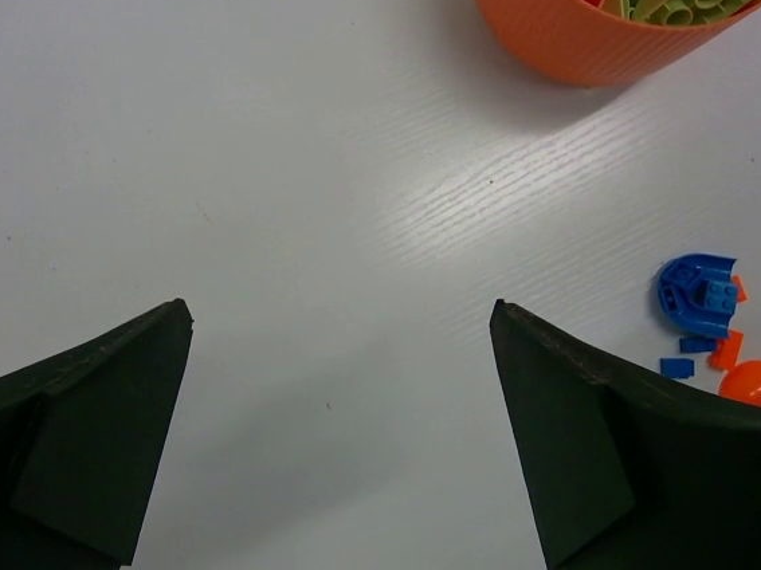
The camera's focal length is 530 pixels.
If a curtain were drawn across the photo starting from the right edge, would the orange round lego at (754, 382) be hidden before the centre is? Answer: Yes.
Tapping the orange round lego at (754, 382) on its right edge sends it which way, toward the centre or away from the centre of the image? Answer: Toward the centre.
